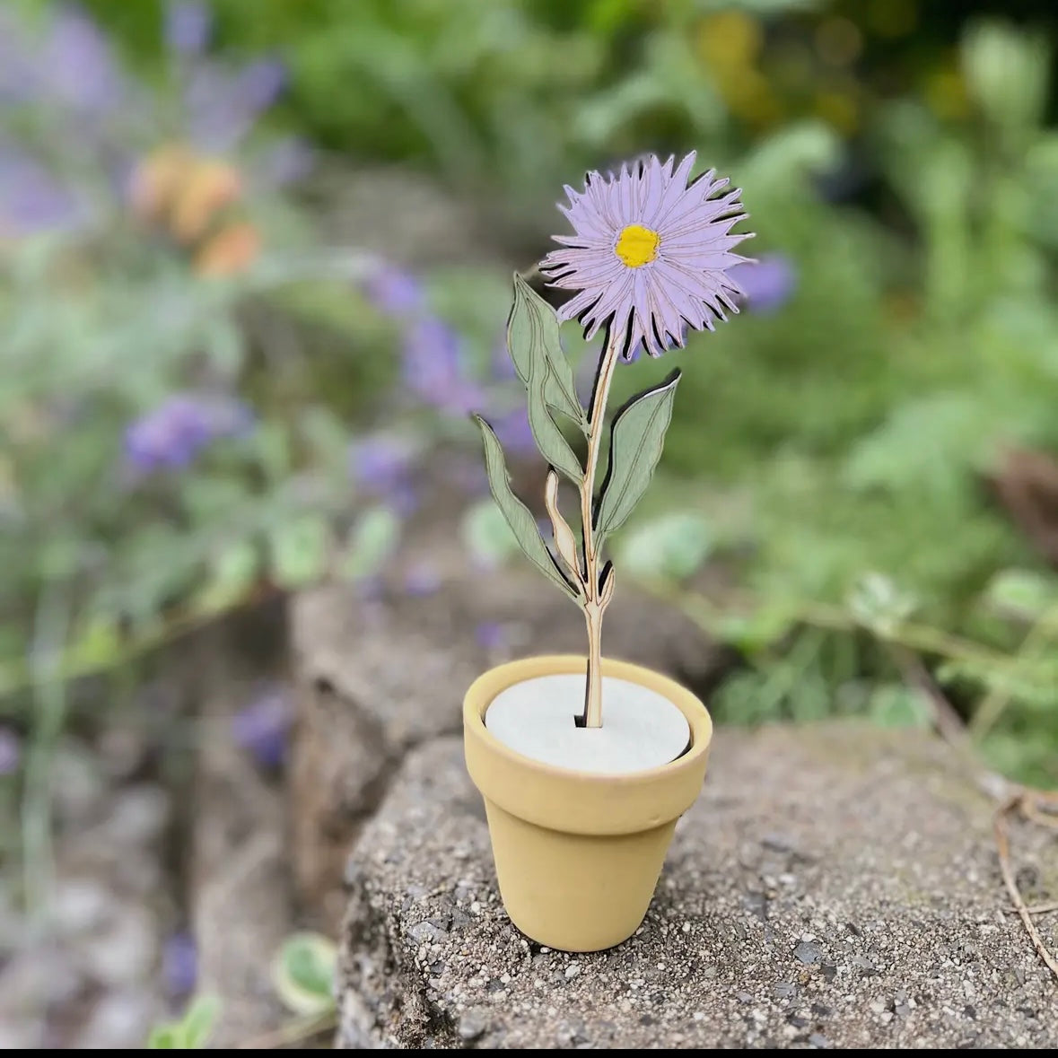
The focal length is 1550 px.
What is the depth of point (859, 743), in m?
0.398
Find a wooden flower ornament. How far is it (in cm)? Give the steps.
Location: (636, 305)
Endpoints: (581, 720), (669, 161)
Apparent span = √((669 - 581)² + (720 - 161)²) = 566 px
Real span ≈ 10.8 cm
Depth = focal length × real span / apparent span = 1550 × 10.8 / 566 = 29.6 cm
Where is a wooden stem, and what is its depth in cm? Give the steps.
Location: (590, 539)
Endpoints: (587, 724), (613, 330)
Apparent span = √((613 - 587)² + (724 - 330)²) = 395 px
Real span ≈ 7.9 cm
Depth = focal length × real span / apparent span = 1550 × 7.9 / 395 = 31.0 cm
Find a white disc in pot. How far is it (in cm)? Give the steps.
Location: (589, 749)
Endpoints: (485, 715), (690, 737)
Apparent span = √((690 - 485)² + (737 - 715)²) = 206 px
Real span ≈ 4.1 cm
Depth = focal length × real span / apparent span = 1550 × 4.1 / 206 = 30.8 cm
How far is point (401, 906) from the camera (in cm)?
31.6
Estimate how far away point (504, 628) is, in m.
0.454
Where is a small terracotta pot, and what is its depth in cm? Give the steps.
Location: (580, 817)
Endpoints: (567, 655), (589, 949)
Apparent span = √((589 - 567)² + (949 - 655)²) = 295 px
Real span ≈ 5.6 cm
Depth = focal length × real span / apparent span = 1550 × 5.6 / 295 = 29.4 cm
